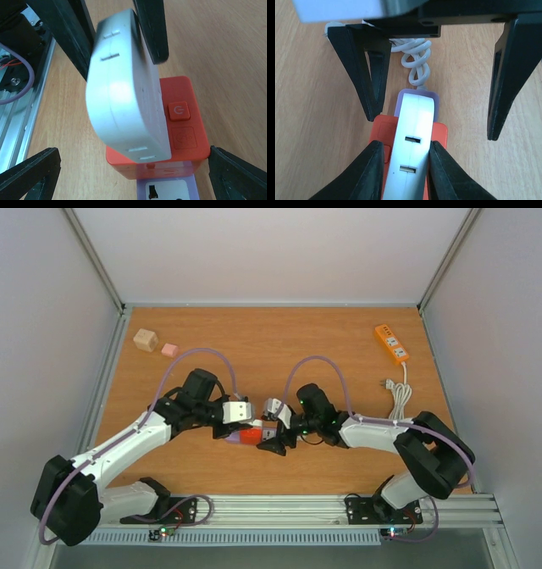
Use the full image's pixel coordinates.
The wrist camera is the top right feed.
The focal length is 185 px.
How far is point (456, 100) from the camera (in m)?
0.24
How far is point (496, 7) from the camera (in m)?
0.09
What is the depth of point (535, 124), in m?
0.22
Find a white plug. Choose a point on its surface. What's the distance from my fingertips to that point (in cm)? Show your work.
Where the fingertips would meet: at (405, 150), depth ≈ 9.5 cm
White plug: at (414, 128), depth ≈ 8.5 cm
Forward = object depth - fingertip depth = 8.5 - 9.5 = -1.0 cm
Right of the fingertips ≈ 0.4 cm
Down from the fingertips ≈ -1.4 cm
Total distance = √(forward² + right² + down²) = √((-1.0)² + 0.4² + (-1.4)²) = 1.8 cm
